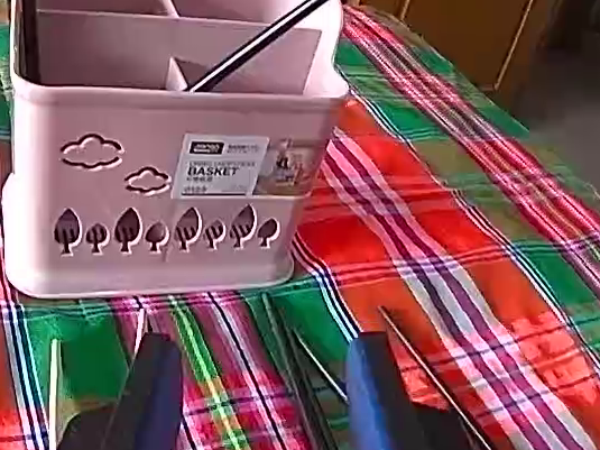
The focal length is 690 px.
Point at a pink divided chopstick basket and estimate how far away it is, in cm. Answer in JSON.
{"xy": [138, 182], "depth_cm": 29.5}
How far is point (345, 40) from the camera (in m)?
0.655
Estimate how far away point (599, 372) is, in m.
0.351
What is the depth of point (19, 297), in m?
0.307
